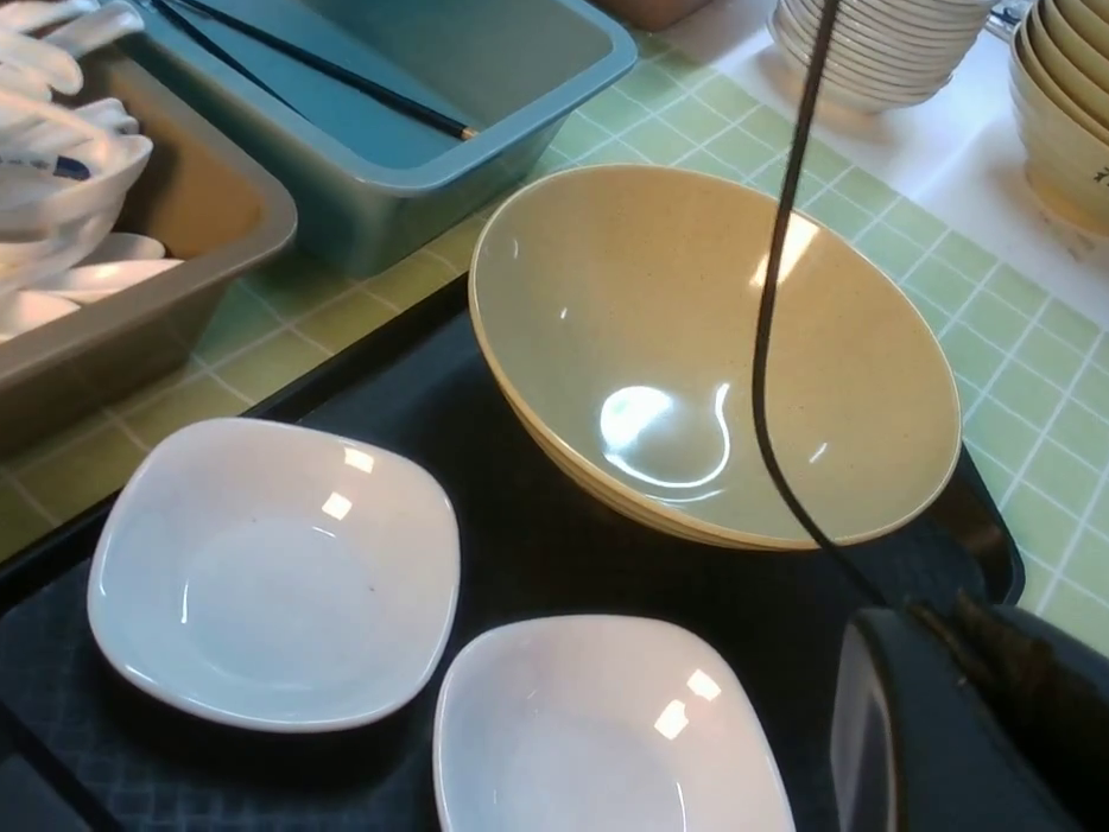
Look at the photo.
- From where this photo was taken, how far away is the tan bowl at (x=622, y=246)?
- 21.4in
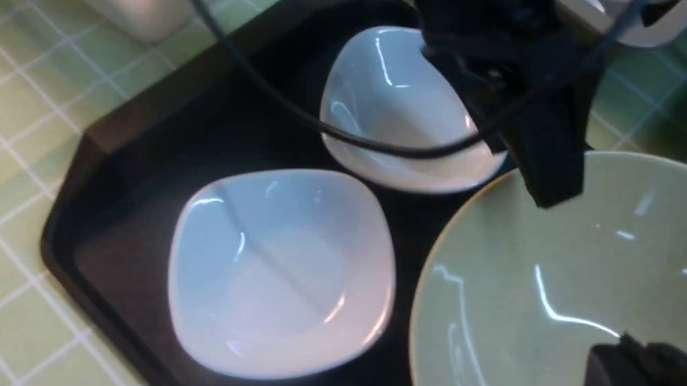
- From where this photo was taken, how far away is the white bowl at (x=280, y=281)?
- 15.1in
